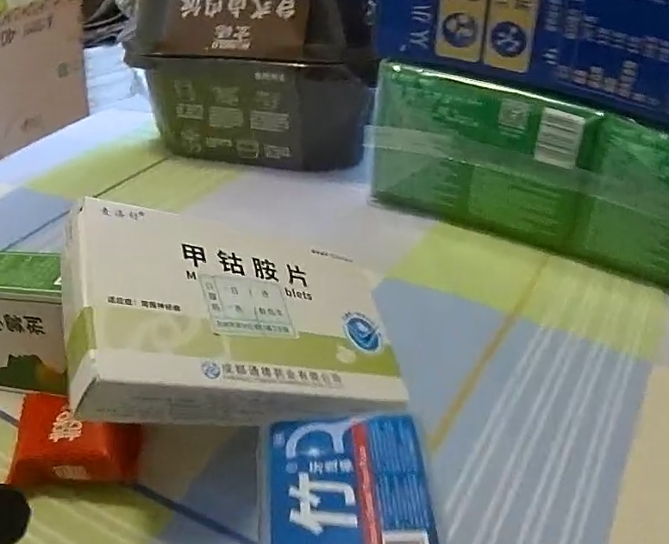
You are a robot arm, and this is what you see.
1. From where the camera stands, is point (60,82) or point (466,397) closer?
point (466,397)
2. If I'm looking through this camera, how far away is point (457,237), in mm? A rough figure will do.
379
3. Report the depth value at point (645,312). Use mm. A rough figure will do.
324
4. checking depth order, point (101,330) or point (123,524) nearer the camera?
point (101,330)
